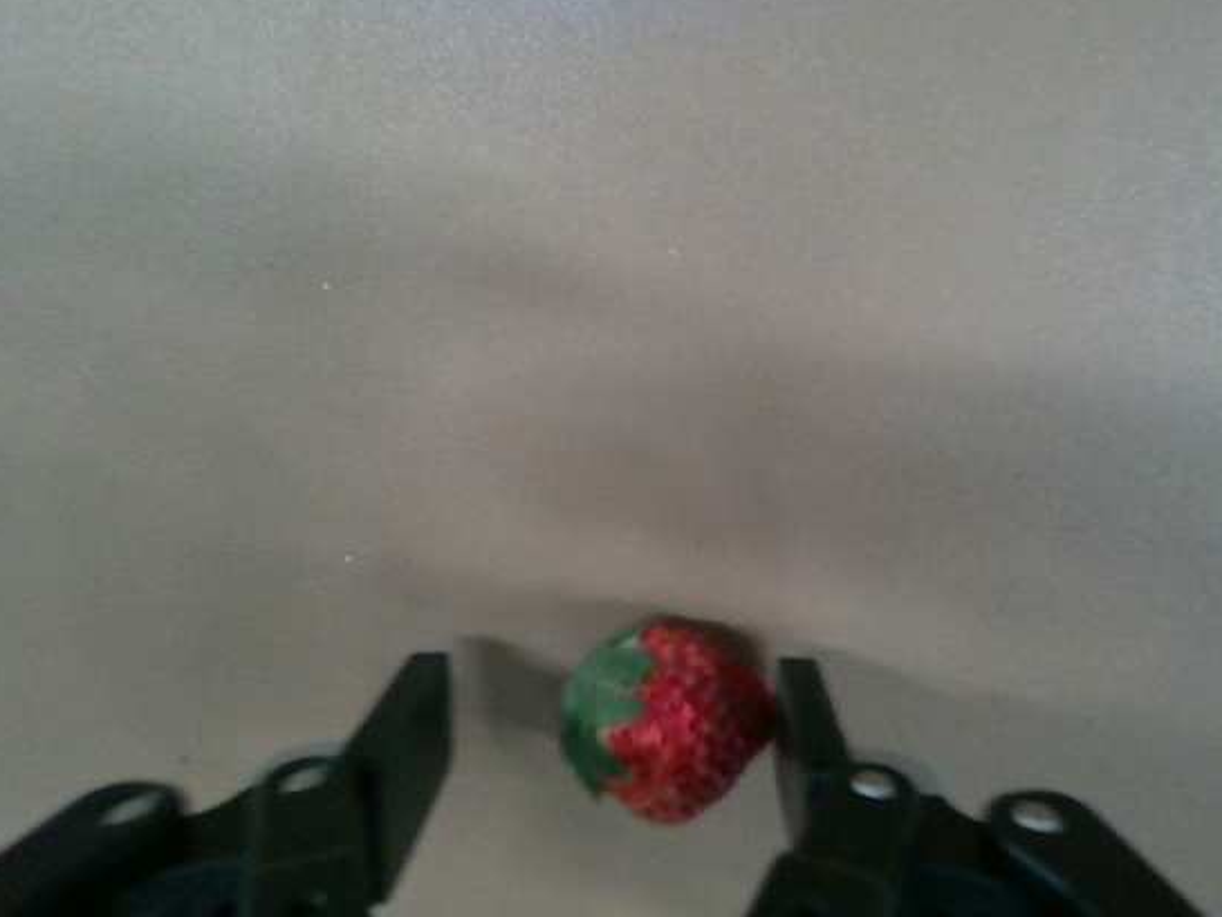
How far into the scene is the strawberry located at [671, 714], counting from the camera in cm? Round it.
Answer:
14 cm.
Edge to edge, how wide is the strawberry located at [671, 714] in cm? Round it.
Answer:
3 cm.
